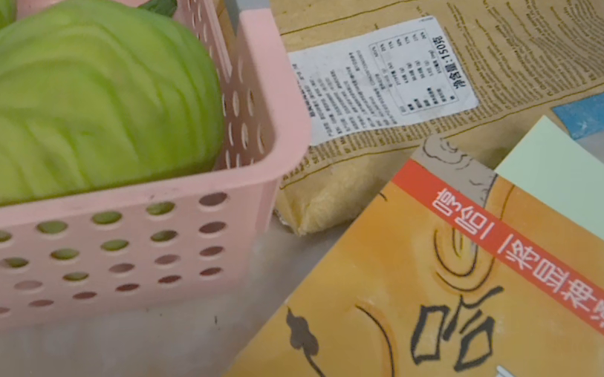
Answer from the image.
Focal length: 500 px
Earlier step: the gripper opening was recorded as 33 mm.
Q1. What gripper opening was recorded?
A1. 33 mm

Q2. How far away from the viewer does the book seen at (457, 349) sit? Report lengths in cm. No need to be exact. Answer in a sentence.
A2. It's 18 centimetres away.

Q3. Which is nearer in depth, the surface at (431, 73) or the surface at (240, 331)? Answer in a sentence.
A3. The surface at (240, 331) sits closer.

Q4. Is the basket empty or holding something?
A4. The basket is holding something green.

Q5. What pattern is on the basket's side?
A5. Rows of round holes

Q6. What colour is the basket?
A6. Pink

